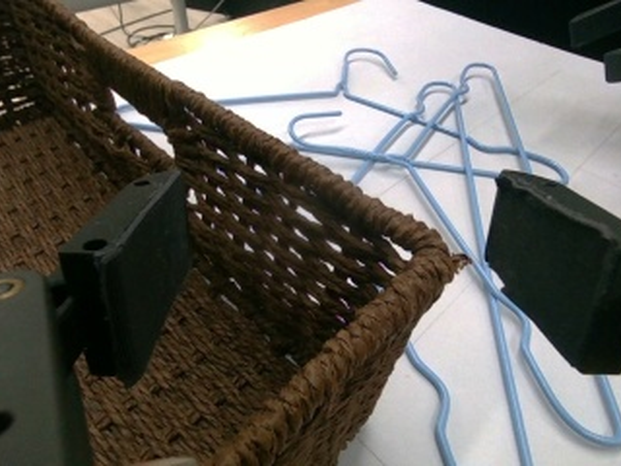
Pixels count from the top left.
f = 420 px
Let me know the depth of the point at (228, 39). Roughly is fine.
The camera is 54 cm from the point at (228, 39).
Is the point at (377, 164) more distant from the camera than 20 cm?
Yes
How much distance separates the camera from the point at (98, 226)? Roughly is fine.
Roughly 8 cm from the viewpoint.
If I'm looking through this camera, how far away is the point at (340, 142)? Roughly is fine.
About 37 cm.
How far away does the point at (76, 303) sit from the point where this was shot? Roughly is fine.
That's 8 cm.
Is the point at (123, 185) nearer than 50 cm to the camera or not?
Yes
